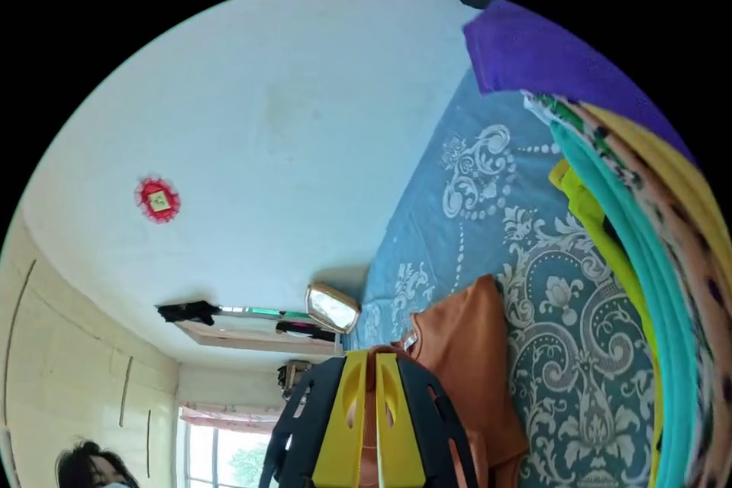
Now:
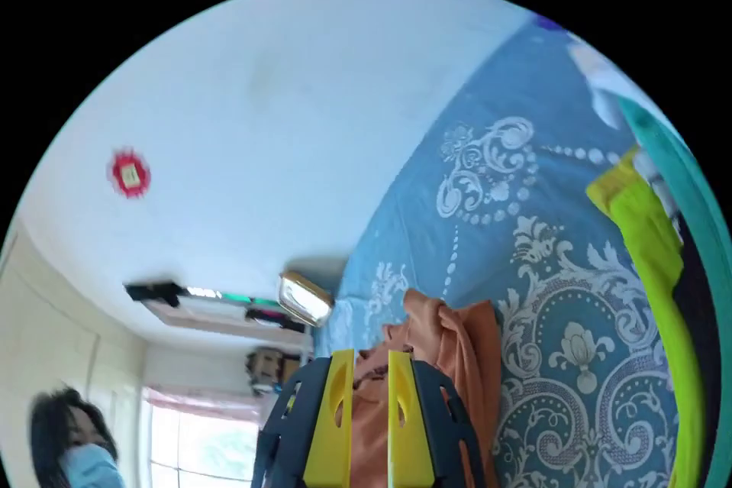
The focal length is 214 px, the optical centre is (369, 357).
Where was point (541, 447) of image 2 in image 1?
[546, 376]
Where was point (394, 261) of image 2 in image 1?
[413, 261]
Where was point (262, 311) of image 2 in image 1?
[293, 323]
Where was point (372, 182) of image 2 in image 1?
[385, 194]
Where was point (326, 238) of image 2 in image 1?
[348, 249]
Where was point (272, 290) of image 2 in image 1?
[301, 302]
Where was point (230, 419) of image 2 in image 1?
[264, 433]
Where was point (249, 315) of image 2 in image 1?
[280, 329]
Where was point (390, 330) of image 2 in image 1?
[416, 318]
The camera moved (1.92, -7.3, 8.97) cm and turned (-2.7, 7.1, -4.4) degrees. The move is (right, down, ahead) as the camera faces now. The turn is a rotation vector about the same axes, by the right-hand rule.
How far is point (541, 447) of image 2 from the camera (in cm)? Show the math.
Same point in image 1: (546, 376)
Lens distortion: too large to triangulate
Depth by eye ≈ 19.3 cm
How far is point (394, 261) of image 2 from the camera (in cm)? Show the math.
Same point in image 1: (413, 261)
Lens distortion: small
Without the rotation = (413, 261) rotated by (2.7, -7.1, 4.4) degrees = (394, 253)
Shift in y = 253 − 261 = -8 px, too small to triangulate
Depth by eye ≈ 65.7 cm
